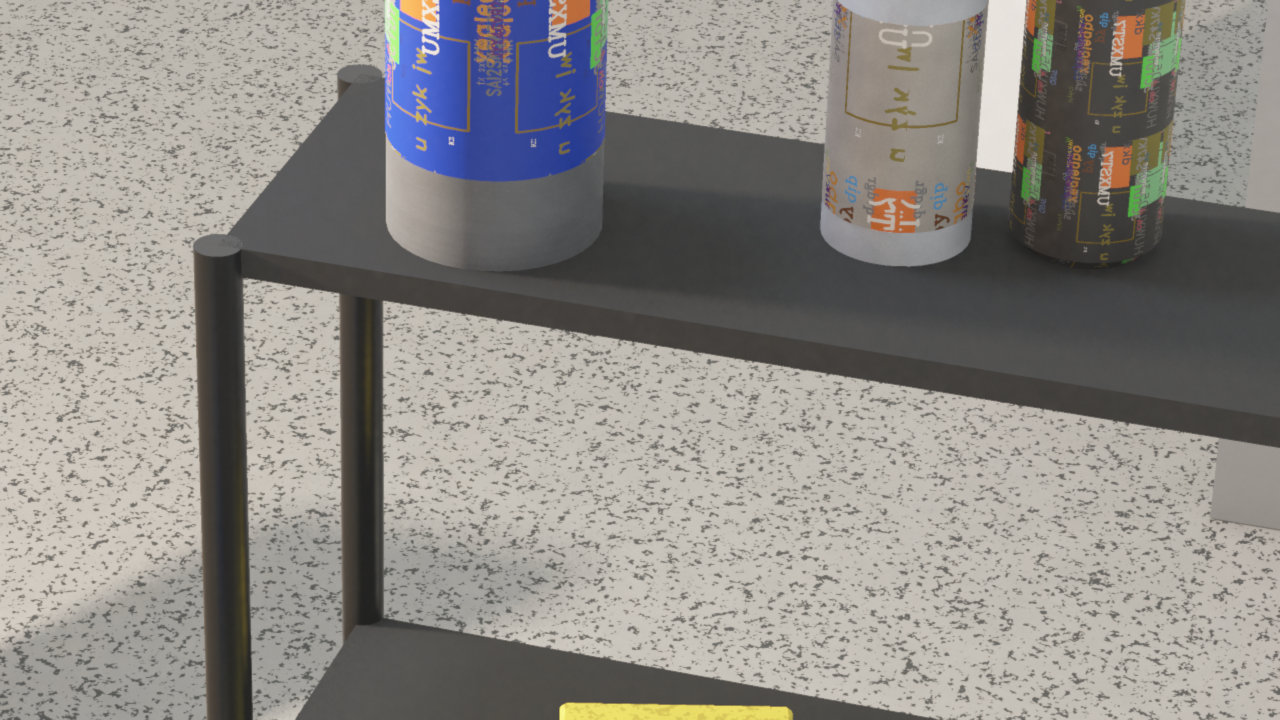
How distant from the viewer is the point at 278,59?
4902 mm

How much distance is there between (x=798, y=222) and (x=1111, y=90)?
14.9 cm

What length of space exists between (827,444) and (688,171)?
2.452 meters

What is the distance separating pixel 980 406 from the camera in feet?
13.824

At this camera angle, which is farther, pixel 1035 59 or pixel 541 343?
pixel 541 343

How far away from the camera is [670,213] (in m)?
1.662

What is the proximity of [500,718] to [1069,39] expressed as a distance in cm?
44.7

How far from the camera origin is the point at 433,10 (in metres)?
1.566

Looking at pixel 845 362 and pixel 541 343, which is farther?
pixel 541 343

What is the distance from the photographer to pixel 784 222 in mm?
1658

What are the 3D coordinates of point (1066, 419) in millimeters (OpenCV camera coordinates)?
(441, 61, 4195)

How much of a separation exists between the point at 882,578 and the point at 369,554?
6.797 feet

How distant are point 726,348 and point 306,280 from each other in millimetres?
174

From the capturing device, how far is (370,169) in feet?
5.543

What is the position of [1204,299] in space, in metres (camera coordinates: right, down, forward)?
(0.224, -0.024, 1.610)

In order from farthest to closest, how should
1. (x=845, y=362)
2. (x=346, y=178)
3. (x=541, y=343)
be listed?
(x=541, y=343), (x=346, y=178), (x=845, y=362)

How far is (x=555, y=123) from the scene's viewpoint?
159.0cm

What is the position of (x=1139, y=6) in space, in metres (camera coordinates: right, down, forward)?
(0.193, -0.137, 1.568)

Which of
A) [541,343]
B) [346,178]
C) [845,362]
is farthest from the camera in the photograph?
[541,343]

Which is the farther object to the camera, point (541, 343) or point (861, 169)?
point (541, 343)

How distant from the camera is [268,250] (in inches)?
63.94

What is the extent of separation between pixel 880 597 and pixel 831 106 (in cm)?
229.8

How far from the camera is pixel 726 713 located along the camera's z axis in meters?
1.772
